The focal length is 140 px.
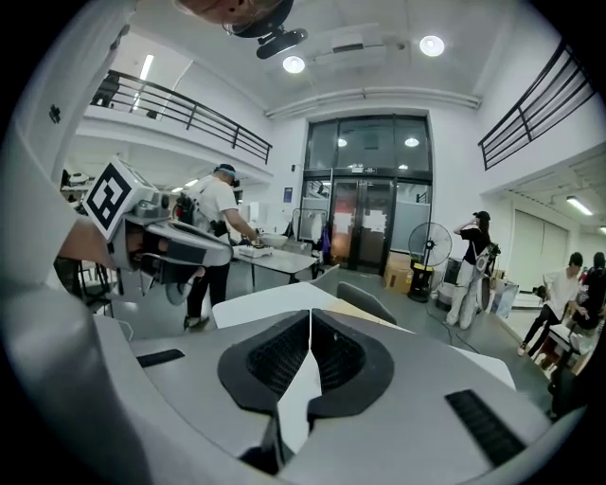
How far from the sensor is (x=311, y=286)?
0.885m

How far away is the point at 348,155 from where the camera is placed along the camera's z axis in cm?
338.7

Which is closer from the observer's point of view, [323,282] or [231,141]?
[323,282]

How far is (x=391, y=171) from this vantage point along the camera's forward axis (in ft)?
9.876

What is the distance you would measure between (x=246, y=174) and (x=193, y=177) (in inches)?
60.72

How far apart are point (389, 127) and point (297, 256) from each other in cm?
405.6

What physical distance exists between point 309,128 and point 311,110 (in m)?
0.541

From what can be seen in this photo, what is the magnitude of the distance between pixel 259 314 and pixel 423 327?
7.060 ft

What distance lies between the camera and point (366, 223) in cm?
336.9

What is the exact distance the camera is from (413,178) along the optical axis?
2.809 m

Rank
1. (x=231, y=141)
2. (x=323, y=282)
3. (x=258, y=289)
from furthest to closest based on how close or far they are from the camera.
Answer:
(x=231, y=141) → (x=258, y=289) → (x=323, y=282)

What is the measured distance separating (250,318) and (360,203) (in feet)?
11.434

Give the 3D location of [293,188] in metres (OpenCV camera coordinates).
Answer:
(-0.463, -1.461, 3.815)

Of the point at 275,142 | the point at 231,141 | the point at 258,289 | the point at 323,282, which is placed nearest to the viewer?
the point at 323,282

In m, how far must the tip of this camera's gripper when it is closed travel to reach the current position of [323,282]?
1.162

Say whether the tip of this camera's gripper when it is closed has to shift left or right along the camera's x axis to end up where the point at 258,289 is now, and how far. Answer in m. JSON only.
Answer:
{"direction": "left", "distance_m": 0.817}

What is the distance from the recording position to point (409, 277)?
2347mm

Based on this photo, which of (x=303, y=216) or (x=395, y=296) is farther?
(x=303, y=216)

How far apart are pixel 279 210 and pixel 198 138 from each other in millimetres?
2666

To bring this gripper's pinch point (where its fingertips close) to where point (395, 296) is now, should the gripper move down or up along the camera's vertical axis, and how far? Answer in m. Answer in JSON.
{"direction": "down", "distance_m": 0.973}

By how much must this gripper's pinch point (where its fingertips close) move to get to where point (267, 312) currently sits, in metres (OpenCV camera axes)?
(-0.178, 0.259, 0.468)

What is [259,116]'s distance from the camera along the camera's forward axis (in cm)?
340.3

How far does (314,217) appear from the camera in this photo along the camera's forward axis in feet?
12.112

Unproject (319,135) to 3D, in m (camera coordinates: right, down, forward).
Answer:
(0.286, -3.080, 3.656)

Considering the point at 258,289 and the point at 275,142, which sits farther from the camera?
the point at 275,142

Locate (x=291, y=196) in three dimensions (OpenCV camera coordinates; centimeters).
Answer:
(-51.6, -122.8, 385.8)

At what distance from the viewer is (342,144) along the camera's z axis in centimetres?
342.9
